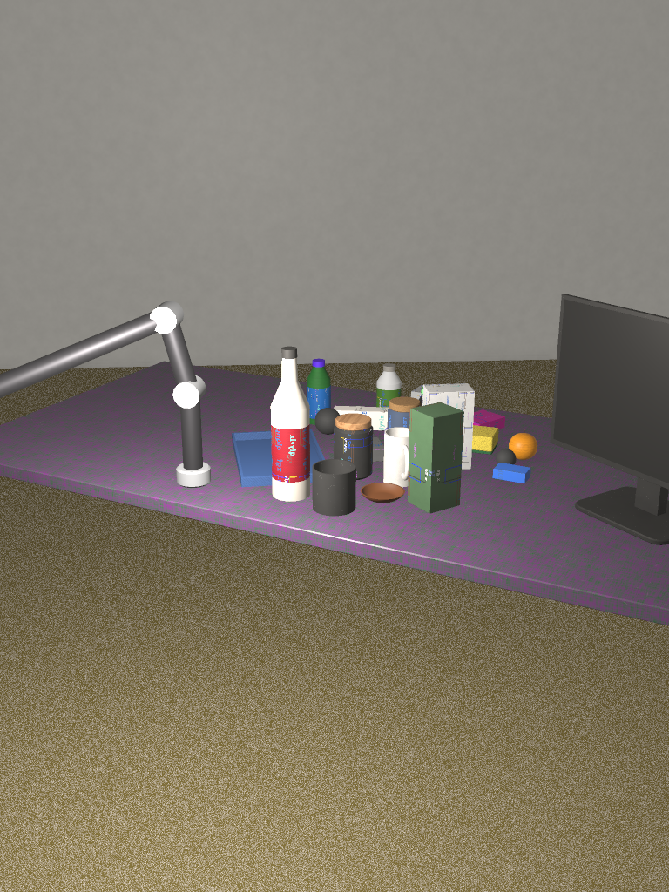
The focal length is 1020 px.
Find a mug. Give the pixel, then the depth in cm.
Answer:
(396, 456), 206.6 cm

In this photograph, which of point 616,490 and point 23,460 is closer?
point 616,490

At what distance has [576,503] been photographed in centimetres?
198.4

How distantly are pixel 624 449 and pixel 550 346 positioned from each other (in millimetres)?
3889

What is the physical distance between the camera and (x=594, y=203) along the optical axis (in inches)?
216.10

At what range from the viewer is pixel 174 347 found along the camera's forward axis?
6.551 feet

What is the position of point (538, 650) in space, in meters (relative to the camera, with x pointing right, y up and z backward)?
(0.569, -0.569, -2.845)

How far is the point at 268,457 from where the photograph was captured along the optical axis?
2.240 metres

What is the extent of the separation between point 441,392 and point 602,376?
332 mm

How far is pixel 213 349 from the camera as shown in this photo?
18.397ft

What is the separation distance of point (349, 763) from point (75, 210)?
3.785 m

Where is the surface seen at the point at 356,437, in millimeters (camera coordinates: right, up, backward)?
(45, 17, -2086)

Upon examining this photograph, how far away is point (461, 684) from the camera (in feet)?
8.810

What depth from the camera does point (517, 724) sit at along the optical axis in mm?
2520

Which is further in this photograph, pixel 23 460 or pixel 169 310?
pixel 23 460

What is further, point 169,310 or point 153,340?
point 153,340

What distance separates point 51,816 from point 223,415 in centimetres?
98.9

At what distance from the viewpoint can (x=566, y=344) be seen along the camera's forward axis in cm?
202.9
